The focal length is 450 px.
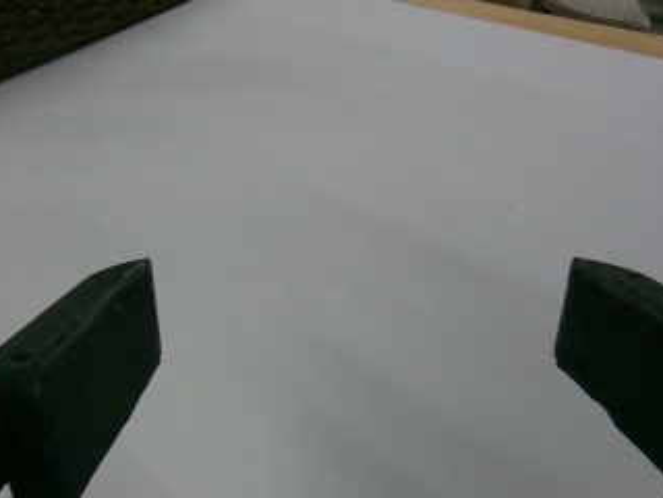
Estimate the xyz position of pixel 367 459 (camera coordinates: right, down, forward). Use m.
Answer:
(0.013, 0.076, 0.163)

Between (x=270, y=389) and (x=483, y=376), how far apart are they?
0.282 feet

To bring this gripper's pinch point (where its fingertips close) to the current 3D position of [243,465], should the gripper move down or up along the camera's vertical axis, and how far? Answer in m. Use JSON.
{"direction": "down", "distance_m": 0.072}

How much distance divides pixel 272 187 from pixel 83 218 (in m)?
0.11

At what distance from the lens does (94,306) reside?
0.07 metres

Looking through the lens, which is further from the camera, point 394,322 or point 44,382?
point 394,322

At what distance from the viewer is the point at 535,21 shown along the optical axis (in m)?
0.44

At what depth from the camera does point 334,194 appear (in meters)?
0.26

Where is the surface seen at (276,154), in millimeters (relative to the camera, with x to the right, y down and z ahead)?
(-36, -61, 289)

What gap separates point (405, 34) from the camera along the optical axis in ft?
1.31

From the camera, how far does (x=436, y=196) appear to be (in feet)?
0.84

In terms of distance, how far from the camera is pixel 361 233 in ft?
0.78

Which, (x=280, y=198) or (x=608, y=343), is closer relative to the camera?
(x=608, y=343)

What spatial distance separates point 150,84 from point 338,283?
258 mm

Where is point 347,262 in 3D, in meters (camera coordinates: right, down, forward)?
(0.008, 0.007, 0.226)

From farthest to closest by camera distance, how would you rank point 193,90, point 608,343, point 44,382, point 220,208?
1. point 193,90
2. point 220,208
3. point 608,343
4. point 44,382

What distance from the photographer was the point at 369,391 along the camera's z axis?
0.18 m

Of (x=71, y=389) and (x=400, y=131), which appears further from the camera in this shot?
(x=400, y=131)

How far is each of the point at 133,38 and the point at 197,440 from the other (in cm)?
40.3

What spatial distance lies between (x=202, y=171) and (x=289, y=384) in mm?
157

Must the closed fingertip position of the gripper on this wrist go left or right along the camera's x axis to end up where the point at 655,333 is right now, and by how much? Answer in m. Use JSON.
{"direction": "right", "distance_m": 0.046}

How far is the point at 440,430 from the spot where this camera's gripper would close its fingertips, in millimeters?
90

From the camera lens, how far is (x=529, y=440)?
165 millimetres

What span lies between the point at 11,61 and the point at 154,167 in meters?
0.21

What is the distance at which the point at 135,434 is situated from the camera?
171 millimetres

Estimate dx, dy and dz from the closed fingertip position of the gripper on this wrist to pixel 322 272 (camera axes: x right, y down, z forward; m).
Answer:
(-0.010, 0.005, 0.109)

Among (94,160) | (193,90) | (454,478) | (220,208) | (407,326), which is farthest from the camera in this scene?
(193,90)
